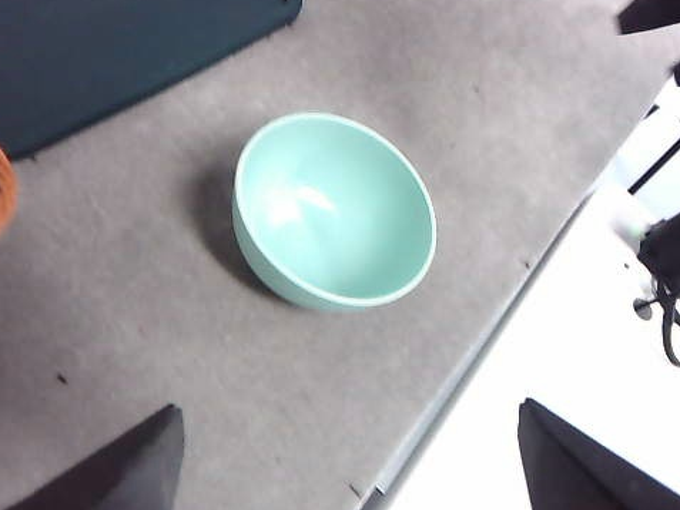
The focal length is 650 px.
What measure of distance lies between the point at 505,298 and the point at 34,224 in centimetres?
30.0

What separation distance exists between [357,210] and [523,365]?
0.155 m

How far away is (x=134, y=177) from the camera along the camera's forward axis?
0.373 metres

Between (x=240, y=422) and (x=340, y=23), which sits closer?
(x=240, y=422)

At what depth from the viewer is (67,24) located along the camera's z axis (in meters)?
0.394

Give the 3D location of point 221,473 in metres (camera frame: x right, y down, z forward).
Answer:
(-0.058, 0.108, 0.320)

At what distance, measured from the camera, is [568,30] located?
64.8cm

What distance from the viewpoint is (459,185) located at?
48.5cm

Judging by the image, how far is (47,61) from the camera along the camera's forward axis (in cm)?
37.6

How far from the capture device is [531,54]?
1.973 feet

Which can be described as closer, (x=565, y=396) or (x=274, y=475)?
(x=274, y=475)

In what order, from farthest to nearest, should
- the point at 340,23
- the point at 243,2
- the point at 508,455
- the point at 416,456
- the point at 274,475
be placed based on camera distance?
the point at 340,23 > the point at 243,2 > the point at 508,455 > the point at 416,456 > the point at 274,475

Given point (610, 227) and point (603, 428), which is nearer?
point (603, 428)

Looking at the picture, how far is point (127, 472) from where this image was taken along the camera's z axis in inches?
3.82

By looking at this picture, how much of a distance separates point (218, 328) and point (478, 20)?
1.295 feet

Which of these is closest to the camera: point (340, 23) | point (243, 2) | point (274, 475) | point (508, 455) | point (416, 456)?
point (274, 475)

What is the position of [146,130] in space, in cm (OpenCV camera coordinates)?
(-11.5, -7.4, 38.9)

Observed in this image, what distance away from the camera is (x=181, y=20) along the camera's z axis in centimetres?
43.4

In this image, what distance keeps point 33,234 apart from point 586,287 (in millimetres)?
381

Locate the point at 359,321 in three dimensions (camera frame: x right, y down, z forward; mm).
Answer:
(12, 41, 396)

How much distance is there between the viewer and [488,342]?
0.437 metres

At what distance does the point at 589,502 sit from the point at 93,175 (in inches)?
13.01
